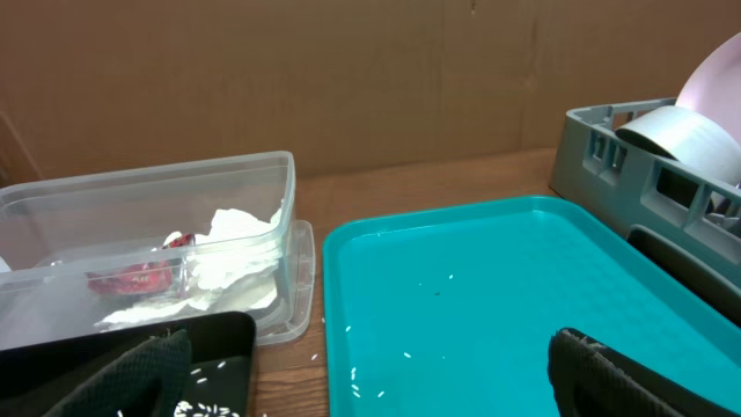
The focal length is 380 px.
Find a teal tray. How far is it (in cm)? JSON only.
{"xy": [459, 283], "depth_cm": 36.4}
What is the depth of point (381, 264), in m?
0.399
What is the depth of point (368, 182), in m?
0.581
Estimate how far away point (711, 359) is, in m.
0.270
